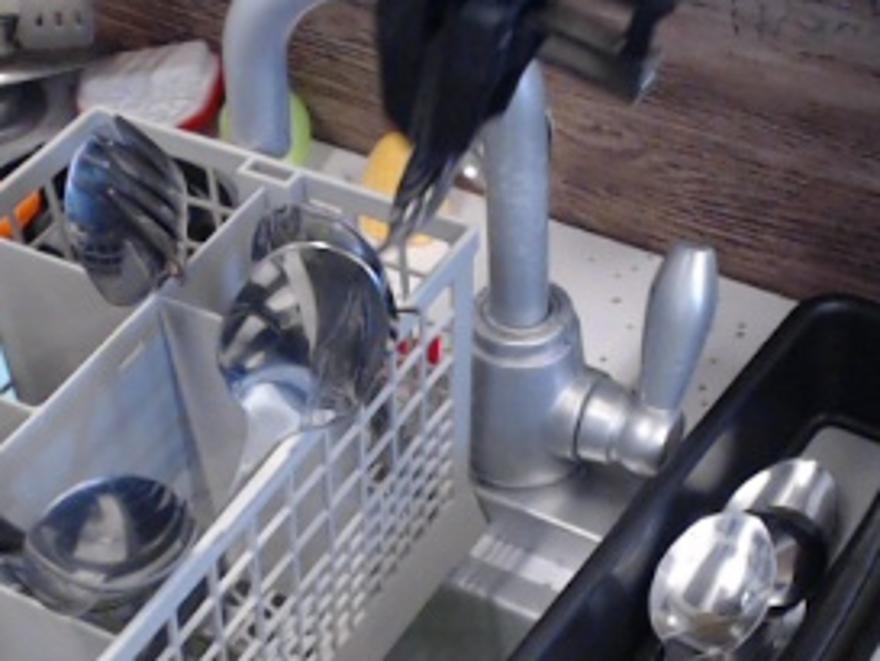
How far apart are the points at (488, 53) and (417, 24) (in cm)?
2.2
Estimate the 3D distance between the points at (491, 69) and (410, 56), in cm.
2.5
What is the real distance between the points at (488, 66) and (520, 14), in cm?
1.6
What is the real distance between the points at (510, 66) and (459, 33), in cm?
1.5
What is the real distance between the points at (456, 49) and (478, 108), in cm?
1.6
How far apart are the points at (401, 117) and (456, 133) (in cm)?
1.7
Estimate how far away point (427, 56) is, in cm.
49.1
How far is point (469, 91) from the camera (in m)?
0.48
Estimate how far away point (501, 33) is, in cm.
45.9
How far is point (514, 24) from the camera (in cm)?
45.7
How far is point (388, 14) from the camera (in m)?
0.47
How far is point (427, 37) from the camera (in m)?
0.48
